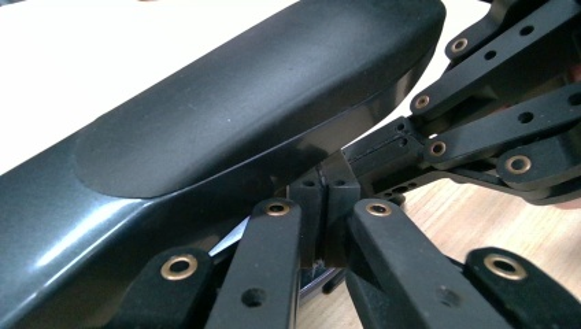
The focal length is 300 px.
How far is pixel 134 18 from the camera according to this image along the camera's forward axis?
30.9cm

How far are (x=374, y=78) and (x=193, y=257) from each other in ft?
0.170

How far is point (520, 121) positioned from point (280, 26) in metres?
0.067

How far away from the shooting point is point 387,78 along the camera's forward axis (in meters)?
0.068

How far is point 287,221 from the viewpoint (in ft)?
0.205

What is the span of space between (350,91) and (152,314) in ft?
0.175

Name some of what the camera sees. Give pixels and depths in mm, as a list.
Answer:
- matte lid (226,117): 56 mm

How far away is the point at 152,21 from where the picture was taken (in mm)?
303

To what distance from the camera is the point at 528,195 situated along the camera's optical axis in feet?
0.255

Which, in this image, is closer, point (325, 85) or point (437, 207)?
point (325, 85)

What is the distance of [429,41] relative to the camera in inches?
2.84

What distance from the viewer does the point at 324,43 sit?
6.7 cm

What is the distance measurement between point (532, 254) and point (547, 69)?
91 millimetres

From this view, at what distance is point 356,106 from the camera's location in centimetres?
6.6

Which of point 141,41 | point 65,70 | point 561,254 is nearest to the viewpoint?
point 561,254

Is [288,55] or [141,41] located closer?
[288,55]

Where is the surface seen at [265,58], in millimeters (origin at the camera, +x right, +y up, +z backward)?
(-6, 23, -66)

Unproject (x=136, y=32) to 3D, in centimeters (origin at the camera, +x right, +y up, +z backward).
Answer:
(-15.0, 12.9, -28.7)
